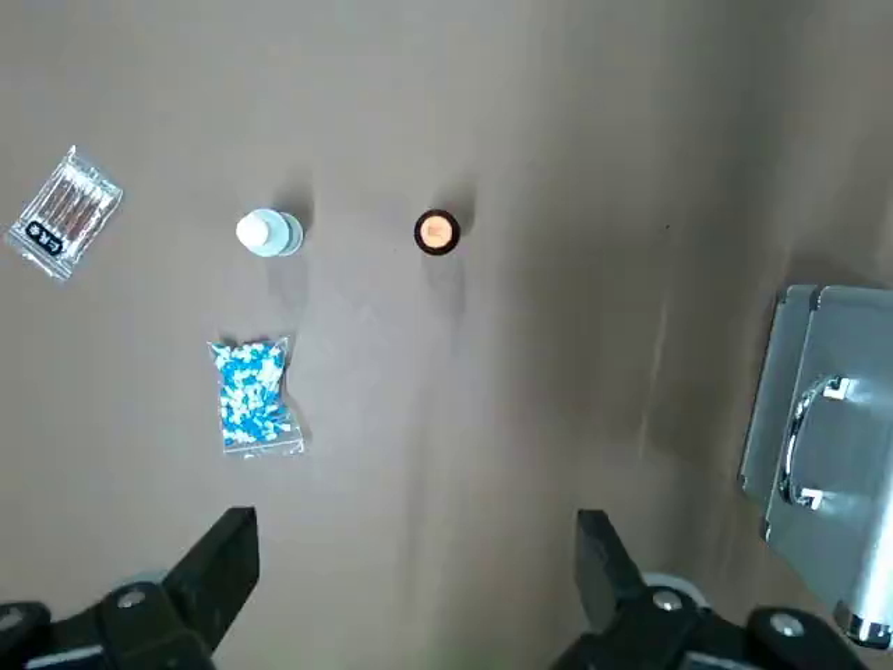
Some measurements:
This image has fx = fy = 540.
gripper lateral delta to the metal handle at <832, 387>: right by 0.30 m
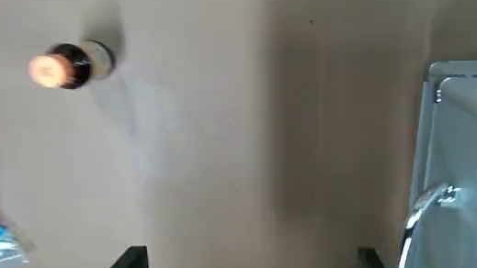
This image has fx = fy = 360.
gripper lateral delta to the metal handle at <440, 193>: right by 0.13 m
